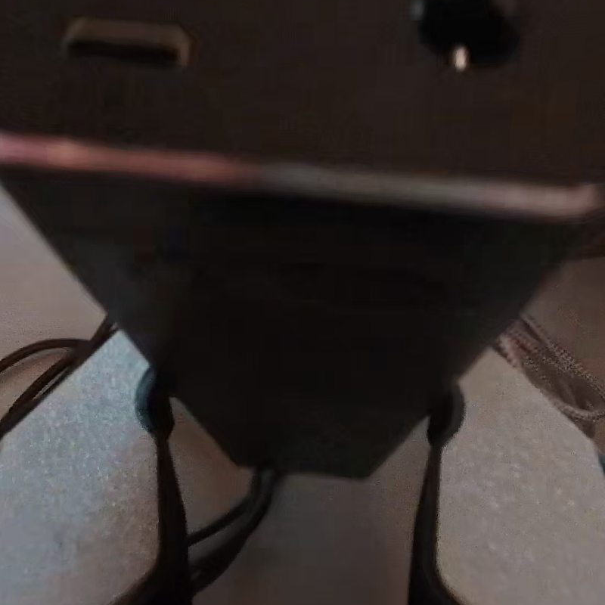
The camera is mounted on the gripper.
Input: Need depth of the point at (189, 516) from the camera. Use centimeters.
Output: ~22.4 cm
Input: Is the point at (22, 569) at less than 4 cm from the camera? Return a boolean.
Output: False
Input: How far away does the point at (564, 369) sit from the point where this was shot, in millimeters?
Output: ~256 mm
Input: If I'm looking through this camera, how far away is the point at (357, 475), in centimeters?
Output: ~16.7 cm
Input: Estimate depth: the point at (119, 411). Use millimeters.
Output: ~97 mm
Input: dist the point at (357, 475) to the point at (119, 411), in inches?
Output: ~3.5 in
